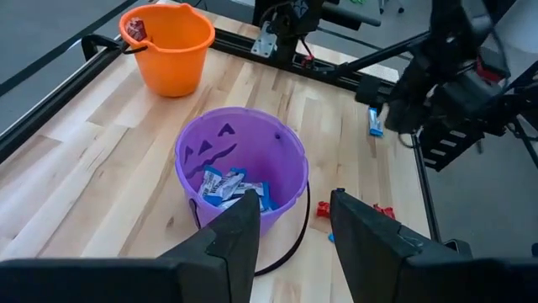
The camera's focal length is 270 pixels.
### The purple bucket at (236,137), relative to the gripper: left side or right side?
Left

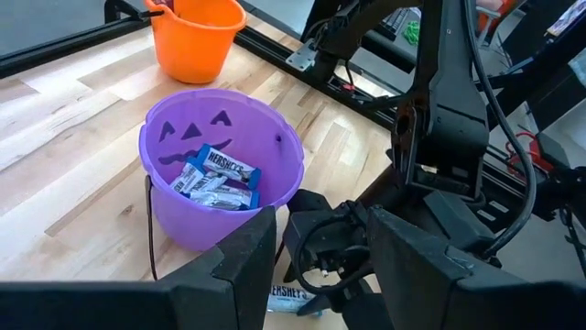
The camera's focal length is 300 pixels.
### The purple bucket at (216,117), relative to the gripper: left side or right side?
Left

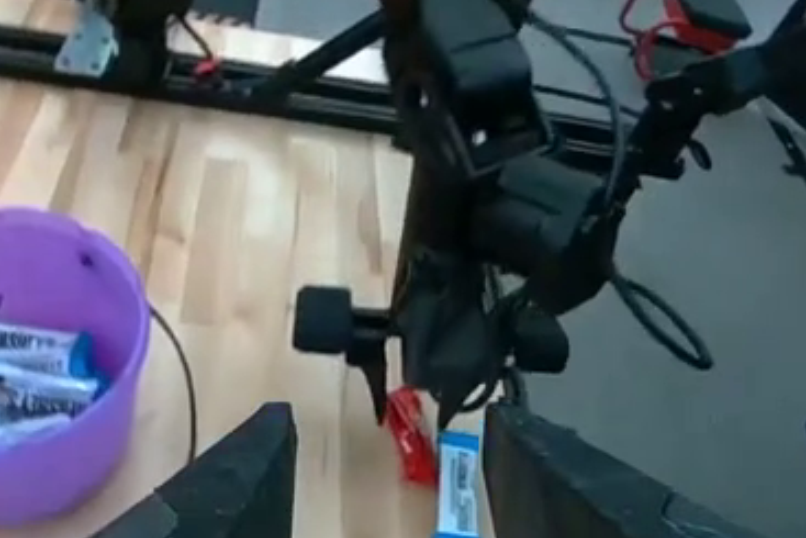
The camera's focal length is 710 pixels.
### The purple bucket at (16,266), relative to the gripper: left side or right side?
Left

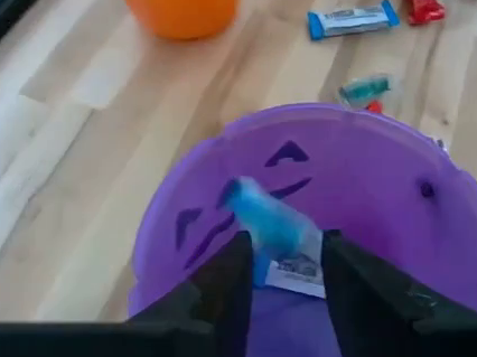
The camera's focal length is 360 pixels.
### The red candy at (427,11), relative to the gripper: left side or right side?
Right

